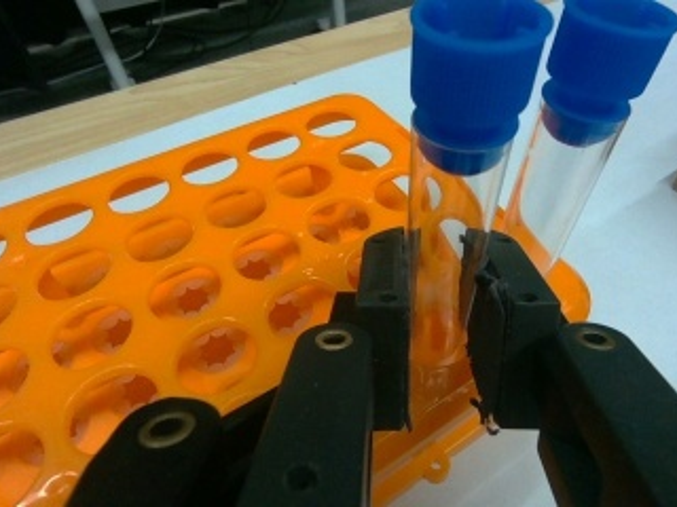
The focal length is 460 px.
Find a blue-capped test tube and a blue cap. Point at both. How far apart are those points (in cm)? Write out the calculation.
Blue-capped test tube: at (616, 32), depth ~ 5.2 cm
Blue cap: at (460, 102), depth ~ 5.3 cm
Offset in the image plane ~ 1.9 cm
Depth offset = 5.3 - 5.2 = 0.1 cm
Distance = sqrt(offset in the image plane**2 + depth offset**2) = sqrt(1.9**2 + 0.1**2) = 1.9 cm
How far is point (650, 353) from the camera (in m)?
0.158
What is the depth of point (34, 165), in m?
0.255
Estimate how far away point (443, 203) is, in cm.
6.5
